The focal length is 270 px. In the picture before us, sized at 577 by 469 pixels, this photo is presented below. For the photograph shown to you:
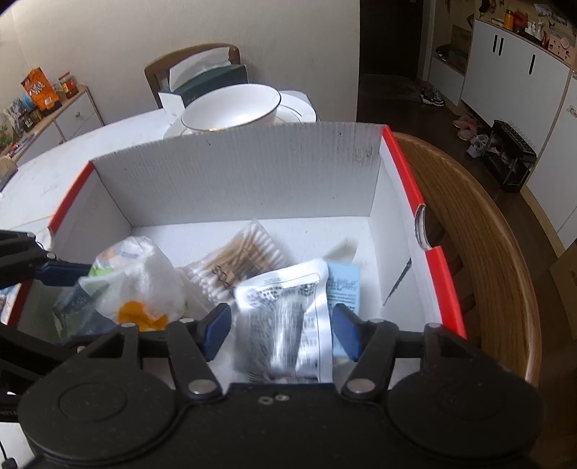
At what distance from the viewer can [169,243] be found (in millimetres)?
272

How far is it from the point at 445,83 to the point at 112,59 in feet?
8.592

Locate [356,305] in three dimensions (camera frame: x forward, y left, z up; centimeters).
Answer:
(15.8, -4.5, -3.6)

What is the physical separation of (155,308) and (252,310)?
0.188ft

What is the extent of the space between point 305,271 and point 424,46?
3021mm

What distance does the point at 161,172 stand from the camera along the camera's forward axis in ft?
0.744

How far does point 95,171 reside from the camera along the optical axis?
0.707 feet

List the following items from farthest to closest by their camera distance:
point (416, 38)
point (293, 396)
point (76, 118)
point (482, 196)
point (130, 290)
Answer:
point (416, 38) → point (76, 118) → point (482, 196) → point (130, 290) → point (293, 396)

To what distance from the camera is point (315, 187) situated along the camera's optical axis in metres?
0.239

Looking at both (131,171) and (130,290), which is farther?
(131,171)

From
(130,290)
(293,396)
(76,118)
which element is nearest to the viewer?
(293,396)

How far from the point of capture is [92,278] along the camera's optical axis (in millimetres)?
128

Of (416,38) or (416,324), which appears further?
(416,38)

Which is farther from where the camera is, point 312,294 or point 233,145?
point 233,145

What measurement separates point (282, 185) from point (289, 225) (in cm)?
4.6

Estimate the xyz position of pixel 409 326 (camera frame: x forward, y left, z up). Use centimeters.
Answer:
(14.3, -7.6, -4.8)

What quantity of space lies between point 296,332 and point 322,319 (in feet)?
0.051

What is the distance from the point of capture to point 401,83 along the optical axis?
7.104ft

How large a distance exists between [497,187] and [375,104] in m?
1.196

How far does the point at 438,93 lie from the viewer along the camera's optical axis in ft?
6.359

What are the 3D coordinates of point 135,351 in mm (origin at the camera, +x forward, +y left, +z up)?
(66, 44, -31)

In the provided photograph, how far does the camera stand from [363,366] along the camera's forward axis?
0.065m

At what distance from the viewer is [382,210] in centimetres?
21.3
